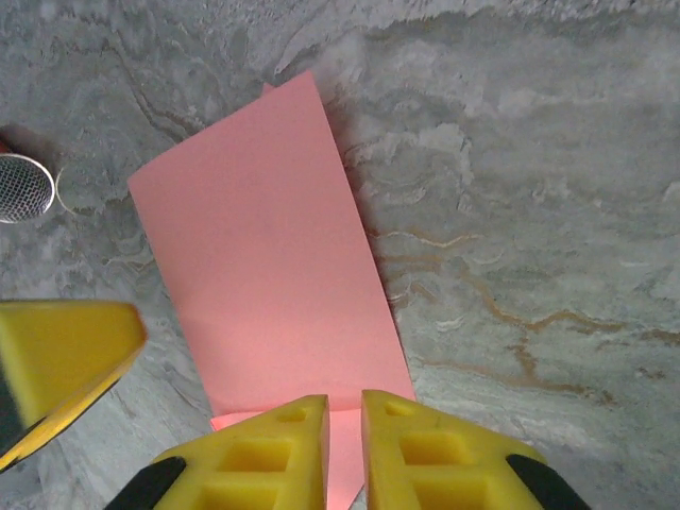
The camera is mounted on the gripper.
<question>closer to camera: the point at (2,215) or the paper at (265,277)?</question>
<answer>paper at (265,277)</answer>
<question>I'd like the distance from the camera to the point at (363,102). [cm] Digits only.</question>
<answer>11.9</answer>
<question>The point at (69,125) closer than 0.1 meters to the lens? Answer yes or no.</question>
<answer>no</answer>
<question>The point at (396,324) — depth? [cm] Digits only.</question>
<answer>12.4</answer>
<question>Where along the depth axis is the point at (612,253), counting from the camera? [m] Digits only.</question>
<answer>0.084</answer>
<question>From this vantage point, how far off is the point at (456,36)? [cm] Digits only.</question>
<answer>9.9</answer>
